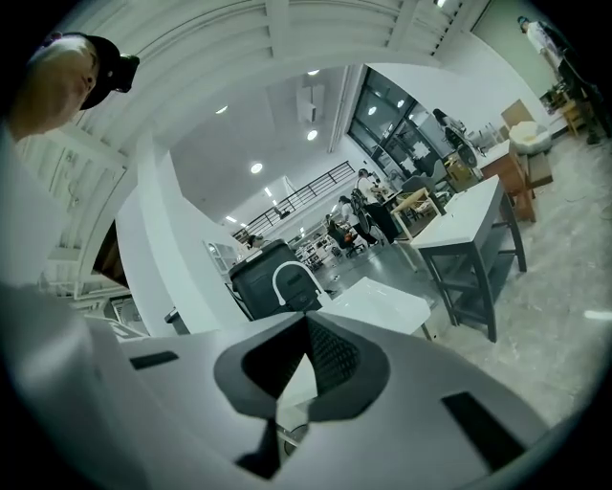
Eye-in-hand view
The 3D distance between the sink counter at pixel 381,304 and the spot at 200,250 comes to 1.02m.
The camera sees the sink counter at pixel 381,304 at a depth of 0.52m.
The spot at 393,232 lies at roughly 2.38m from the camera.
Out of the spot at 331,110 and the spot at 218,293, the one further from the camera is the spot at 331,110.
